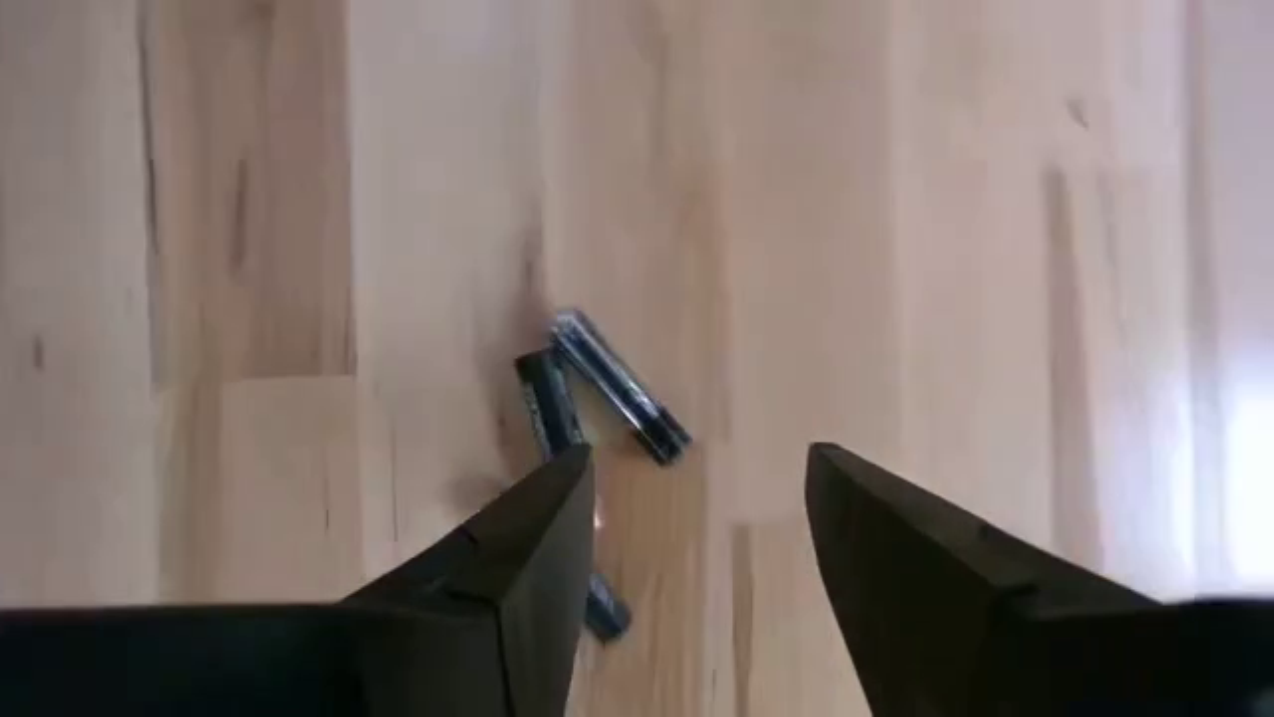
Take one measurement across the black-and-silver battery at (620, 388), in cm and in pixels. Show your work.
True size ≈ 4.5 cm
Edge pixels: (556, 315), (680, 455)
Size in the image = √((680 - 556)² + (455 - 315)²) = 187 px
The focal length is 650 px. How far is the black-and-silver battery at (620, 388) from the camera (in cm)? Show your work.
Depth = focal length · true size / size in the image = 650 · 4.5 / 187 = 15.6 cm
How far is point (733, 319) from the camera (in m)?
0.16
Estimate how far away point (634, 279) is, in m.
0.16
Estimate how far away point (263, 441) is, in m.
0.15
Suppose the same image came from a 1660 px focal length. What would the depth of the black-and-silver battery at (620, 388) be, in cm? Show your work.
Depth = focal length · true size / size in the image = 1660 · 4.5 / 187 = 39.9 cm
